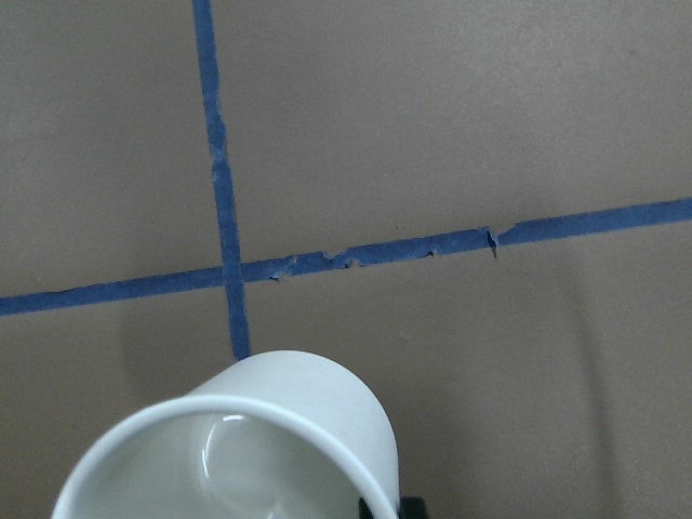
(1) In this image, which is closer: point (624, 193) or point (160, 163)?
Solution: Point (624, 193).
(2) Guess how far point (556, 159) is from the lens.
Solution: Roughly 9.0 inches.
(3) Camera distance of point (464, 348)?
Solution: Roughly 9.0 inches.
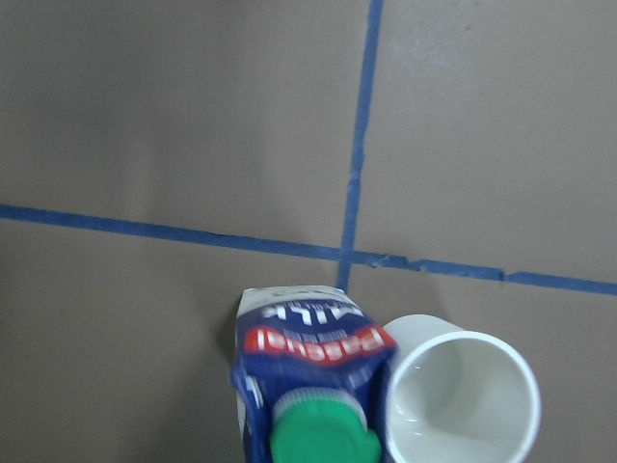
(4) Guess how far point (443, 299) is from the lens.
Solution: Roughly 14.6 inches.
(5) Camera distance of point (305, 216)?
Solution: Roughly 14.1 inches.
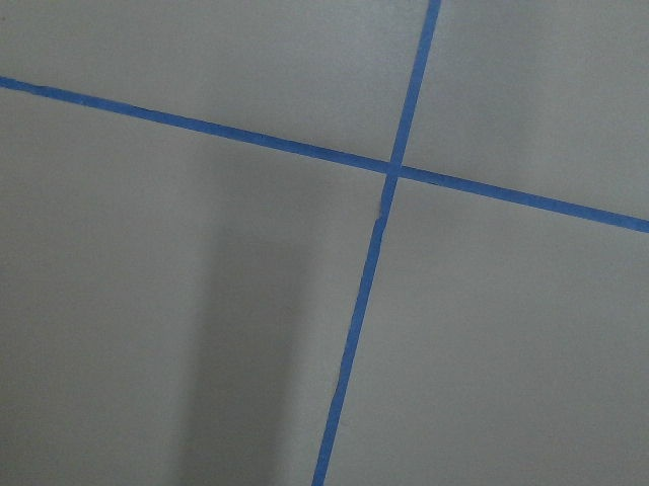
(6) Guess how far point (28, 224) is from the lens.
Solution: Roughly 16.9 inches.
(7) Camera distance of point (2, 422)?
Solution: Roughly 17.0 inches.
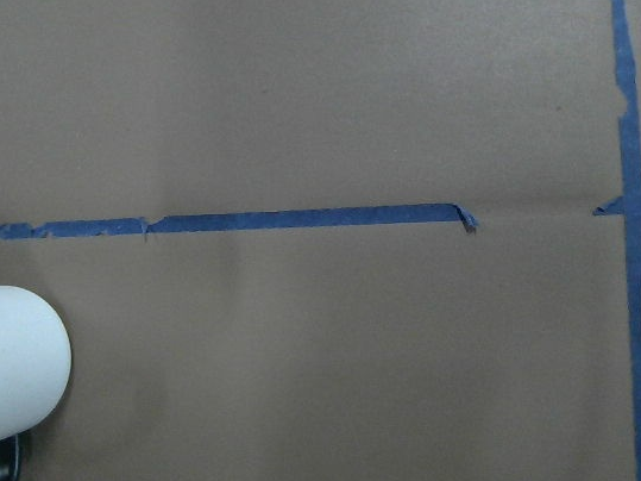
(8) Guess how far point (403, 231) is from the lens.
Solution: Roughly 11.8 inches.
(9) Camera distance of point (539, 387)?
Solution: Roughly 11.1 inches.
